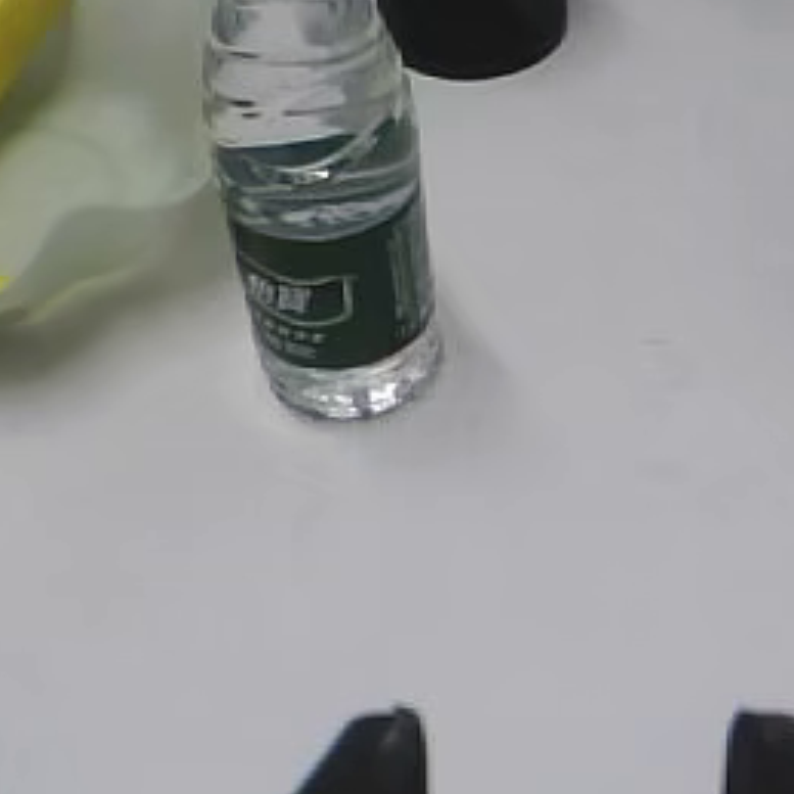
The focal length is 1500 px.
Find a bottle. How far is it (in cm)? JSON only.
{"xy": [308, 102], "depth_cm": 39.9}
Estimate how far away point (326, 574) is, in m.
0.441
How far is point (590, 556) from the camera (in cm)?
44.3
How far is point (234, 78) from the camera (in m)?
0.398
